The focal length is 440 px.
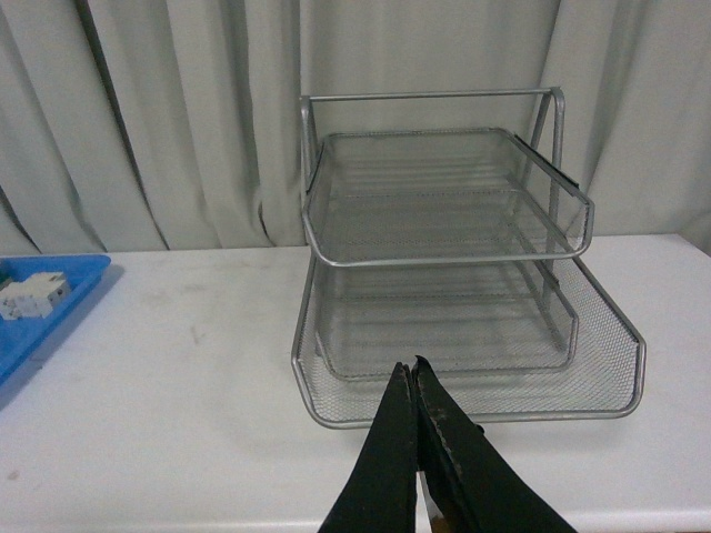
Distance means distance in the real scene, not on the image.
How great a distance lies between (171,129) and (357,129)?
26.2 cm

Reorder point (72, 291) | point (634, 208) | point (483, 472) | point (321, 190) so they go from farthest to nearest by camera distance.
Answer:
point (634, 208) → point (72, 291) → point (321, 190) → point (483, 472)

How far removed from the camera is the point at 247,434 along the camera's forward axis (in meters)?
0.434

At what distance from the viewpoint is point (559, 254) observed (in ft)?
1.232

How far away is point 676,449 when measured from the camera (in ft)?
1.291

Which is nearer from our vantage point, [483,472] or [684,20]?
[483,472]

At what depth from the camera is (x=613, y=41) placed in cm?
59.1

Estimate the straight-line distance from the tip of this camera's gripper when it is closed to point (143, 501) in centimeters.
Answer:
37.7

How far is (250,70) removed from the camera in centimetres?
57.0

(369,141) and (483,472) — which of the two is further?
(369,141)

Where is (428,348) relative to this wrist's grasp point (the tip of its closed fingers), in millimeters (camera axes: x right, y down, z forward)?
(78, 69, 428)

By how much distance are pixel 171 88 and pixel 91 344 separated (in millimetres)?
352

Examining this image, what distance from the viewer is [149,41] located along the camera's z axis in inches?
21.83

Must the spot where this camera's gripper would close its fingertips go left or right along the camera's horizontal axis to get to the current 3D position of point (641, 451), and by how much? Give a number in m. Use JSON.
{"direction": "right", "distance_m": 0.248}

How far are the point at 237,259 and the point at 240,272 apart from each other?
4.0 centimetres

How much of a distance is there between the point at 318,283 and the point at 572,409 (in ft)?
0.801

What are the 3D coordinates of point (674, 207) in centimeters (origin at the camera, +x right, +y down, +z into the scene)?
(51.5, -10.5, 70.9)

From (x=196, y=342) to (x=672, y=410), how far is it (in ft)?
1.740

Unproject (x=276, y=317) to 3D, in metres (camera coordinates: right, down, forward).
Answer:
(-0.108, 0.061, 0.594)

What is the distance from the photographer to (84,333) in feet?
1.887

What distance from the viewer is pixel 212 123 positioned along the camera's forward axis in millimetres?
605

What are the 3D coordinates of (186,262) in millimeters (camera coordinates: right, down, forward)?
(-277, -15, 717)

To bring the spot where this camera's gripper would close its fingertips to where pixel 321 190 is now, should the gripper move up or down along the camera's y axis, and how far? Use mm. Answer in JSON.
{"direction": "up", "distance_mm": 117}

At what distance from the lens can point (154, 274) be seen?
68.7 centimetres

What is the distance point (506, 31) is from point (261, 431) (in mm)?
567

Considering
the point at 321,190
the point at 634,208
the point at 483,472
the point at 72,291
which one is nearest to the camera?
the point at 483,472
